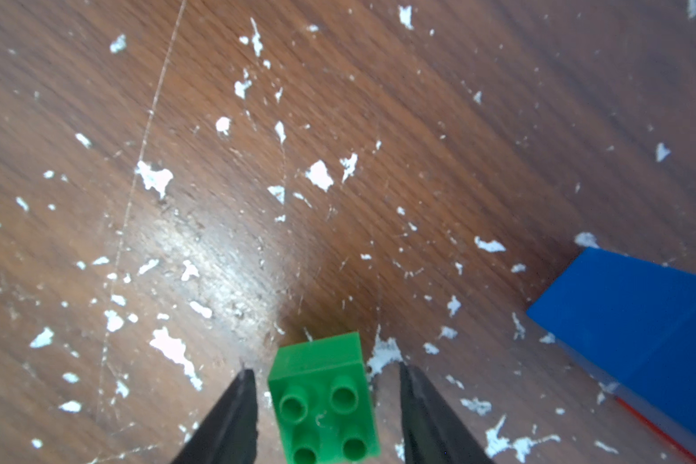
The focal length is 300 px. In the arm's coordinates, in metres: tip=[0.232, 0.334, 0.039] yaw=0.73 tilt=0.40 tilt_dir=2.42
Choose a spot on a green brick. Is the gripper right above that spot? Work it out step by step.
Green brick: pixel (318, 381)
Going straight down, the gripper lands at: (321, 388)
Offset right in the image ≈ -0.001 m
Offset up in the image ≈ 0.005 m
Image right, in the arm's axes = (cos(yaw), sin(yaw)) = (cos(0.73), sin(0.73)) = (0.745, 0.667)
Image up, in the arm's axes = (-sin(yaw), cos(yaw)) = (-0.667, 0.745)
Move = offset right × image right + offset up × image up = -0.001 × (0.745, 0.667) + 0.005 × (-0.667, 0.745) = (-0.004, 0.003) m
New position = tip + move = (0.232, 0.334) + (-0.004, 0.003) = (0.228, 0.337) m
Distance to move = √((-0.004)² + 0.003²) = 0.005 m
Lined up (within 0.02 m)? 0.005 < 0.02, so yes
